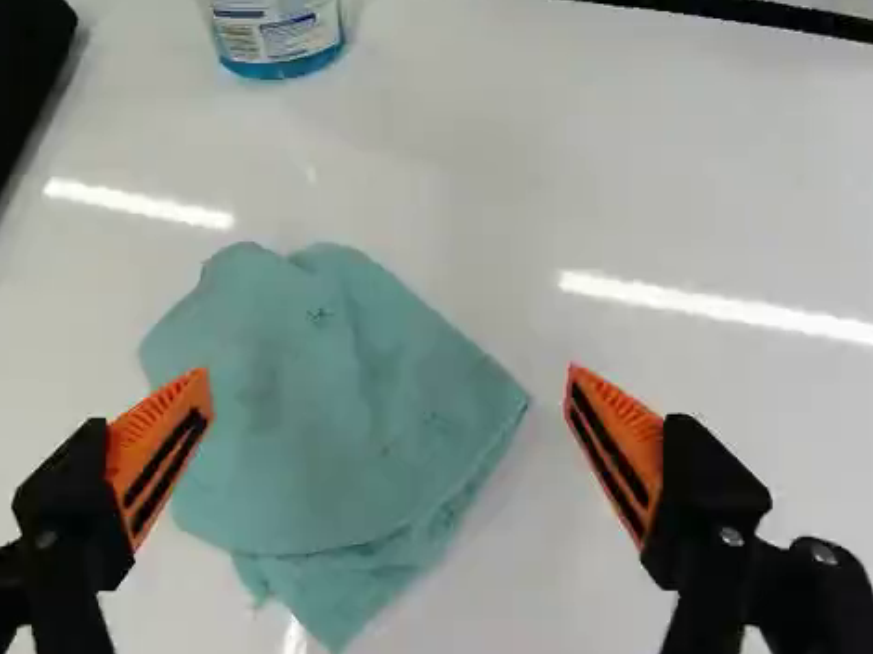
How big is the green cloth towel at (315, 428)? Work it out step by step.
Real span ≈ 22.1 cm
Edge pixels: (172, 309), (447, 539)
Span in the image = √((447 − 172)² + (539 − 309)²) = 359 px
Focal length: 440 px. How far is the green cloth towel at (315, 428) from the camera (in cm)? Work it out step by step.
Depth = focal length × real span ÷ span in the image = 440 × 22.1 ÷ 359 = 27.1 cm
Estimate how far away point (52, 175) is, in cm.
34.3
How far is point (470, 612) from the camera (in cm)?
24.7
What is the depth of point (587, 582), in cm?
25.3
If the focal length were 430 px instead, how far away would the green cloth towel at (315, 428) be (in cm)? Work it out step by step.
Depth = focal length × real span ÷ span in the image = 430 × 22.1 ÷ 359 = 26.5 cm
